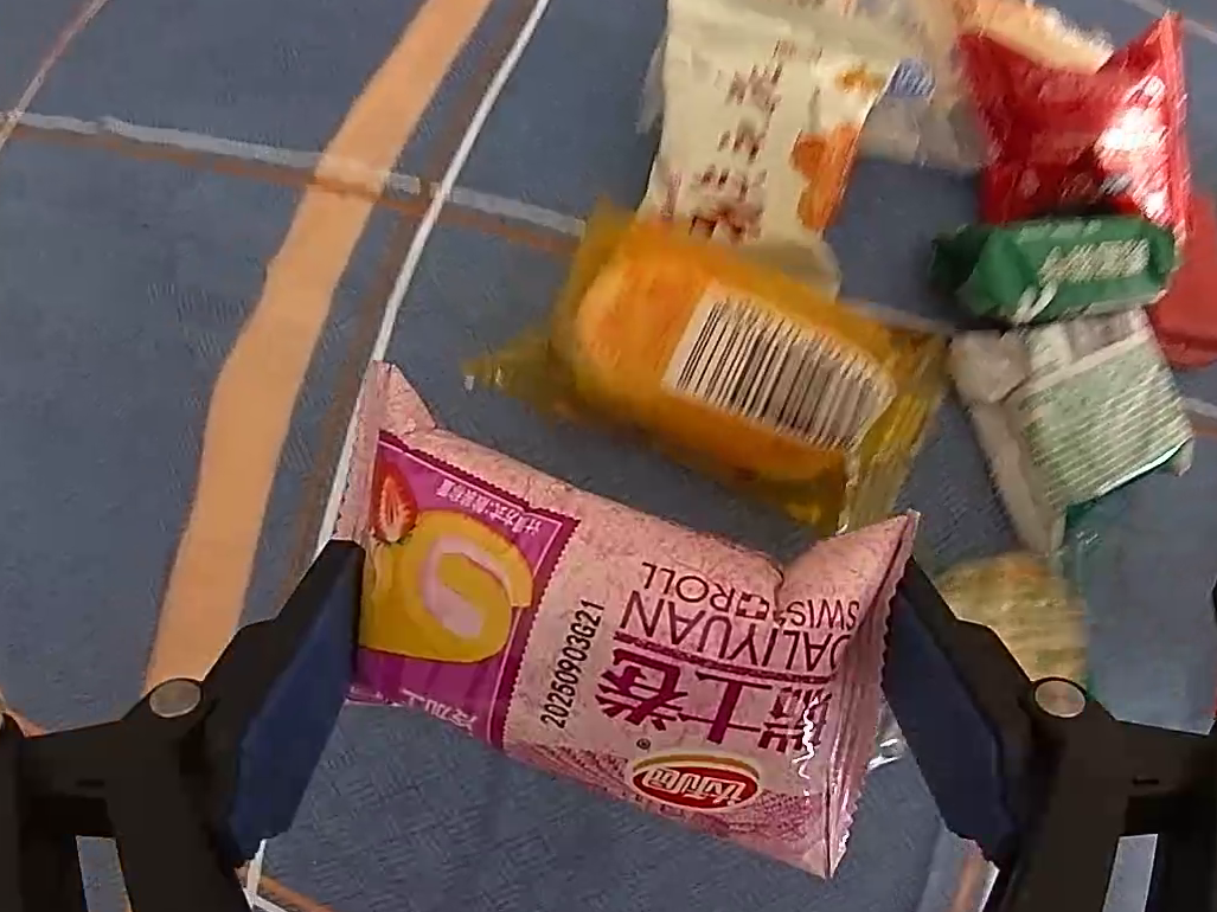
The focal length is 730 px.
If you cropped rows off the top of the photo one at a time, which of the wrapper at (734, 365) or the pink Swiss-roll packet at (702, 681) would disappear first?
the wrapper
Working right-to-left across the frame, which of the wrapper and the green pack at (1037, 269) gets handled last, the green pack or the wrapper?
the wrapper
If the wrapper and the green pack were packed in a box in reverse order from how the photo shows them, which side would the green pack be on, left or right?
left
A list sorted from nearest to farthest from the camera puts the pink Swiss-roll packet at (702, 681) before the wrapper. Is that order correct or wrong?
correct
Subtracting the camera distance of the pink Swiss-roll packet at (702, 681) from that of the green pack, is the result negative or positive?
positive
